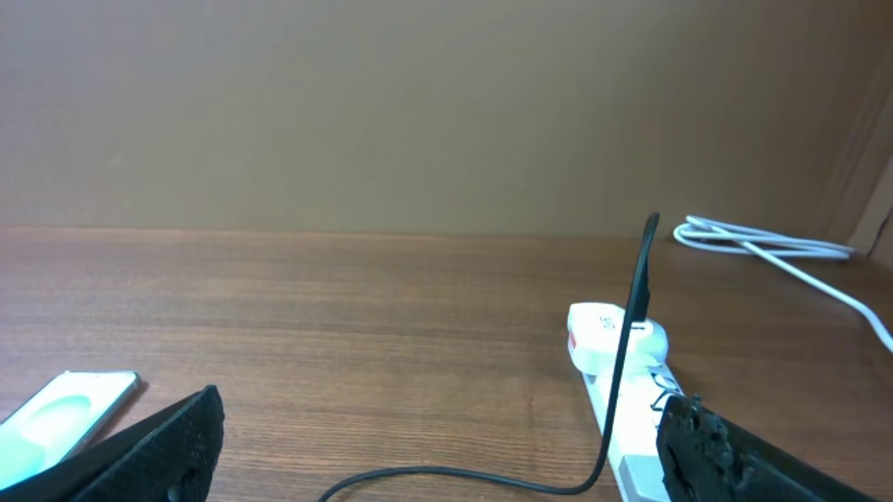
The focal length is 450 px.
What is the distance that the fingertips are from the phone @ (50, 427)?
[A] 8.2 in
[B] 14.2 in
Answer: B
